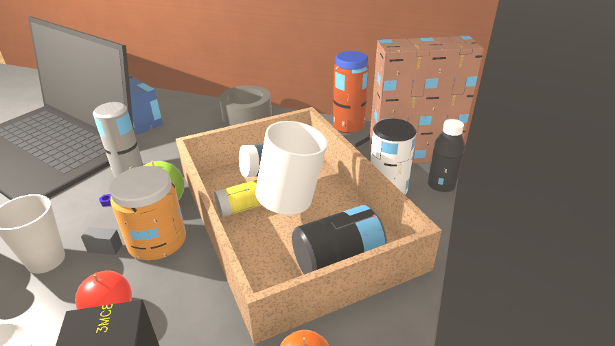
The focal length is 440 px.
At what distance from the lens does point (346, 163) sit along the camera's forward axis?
0.742 metres

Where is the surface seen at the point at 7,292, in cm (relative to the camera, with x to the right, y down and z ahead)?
(-39.9, 15.9, 58.4)

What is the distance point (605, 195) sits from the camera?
66.31 inches

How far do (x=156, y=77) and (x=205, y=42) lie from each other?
0.202 metres

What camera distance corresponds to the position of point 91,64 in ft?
2.735

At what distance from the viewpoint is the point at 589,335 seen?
120.0 centimetres

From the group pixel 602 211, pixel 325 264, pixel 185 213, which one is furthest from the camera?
pixel 602 211

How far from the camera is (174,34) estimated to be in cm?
106.9

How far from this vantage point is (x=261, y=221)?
0.686 metres

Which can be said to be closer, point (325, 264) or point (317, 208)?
point (325, 264)

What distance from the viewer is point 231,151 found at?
0.803 metres

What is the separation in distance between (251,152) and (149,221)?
17.9 centimetres

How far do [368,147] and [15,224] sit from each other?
0.590 meters

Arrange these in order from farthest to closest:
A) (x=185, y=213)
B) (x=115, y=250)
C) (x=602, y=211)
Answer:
(x=602, y=211)
(x=185, y=213)
(x=115, y=250)

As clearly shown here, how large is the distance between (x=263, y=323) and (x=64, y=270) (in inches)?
12.23

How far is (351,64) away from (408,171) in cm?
24.2

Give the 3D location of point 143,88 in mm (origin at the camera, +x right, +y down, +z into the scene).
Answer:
(-335, -173, 900)

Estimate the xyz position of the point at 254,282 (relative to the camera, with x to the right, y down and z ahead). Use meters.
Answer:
(-0.070, 0.146, 0.588)

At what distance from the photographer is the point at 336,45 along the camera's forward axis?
94.3 centimetres

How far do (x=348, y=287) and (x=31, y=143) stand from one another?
27.88 inches

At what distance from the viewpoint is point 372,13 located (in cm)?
87.9
